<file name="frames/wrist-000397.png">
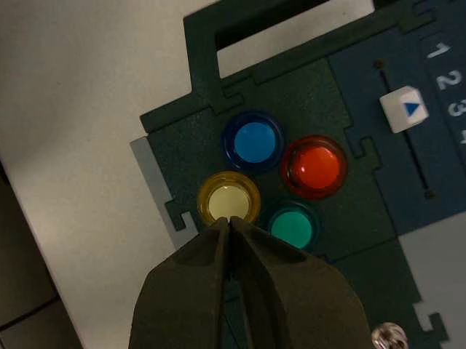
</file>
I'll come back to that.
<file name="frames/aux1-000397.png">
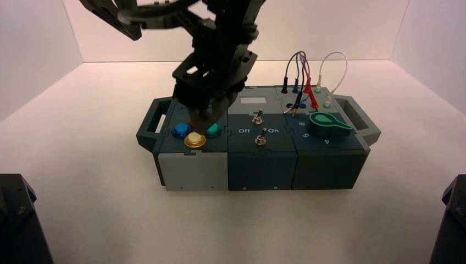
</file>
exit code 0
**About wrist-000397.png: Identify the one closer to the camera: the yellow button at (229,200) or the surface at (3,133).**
It looks like the yellow button at (229,200) is nearer.

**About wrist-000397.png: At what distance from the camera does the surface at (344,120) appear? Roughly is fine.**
About 0.16 meters from the camera.

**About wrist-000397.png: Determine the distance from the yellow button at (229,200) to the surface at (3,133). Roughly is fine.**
Around 0.22 meters, point to point.

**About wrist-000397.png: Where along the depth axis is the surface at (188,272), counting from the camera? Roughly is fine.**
I'd estimate 0.08 meters.

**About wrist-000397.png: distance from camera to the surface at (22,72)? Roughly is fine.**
0.24 meters.

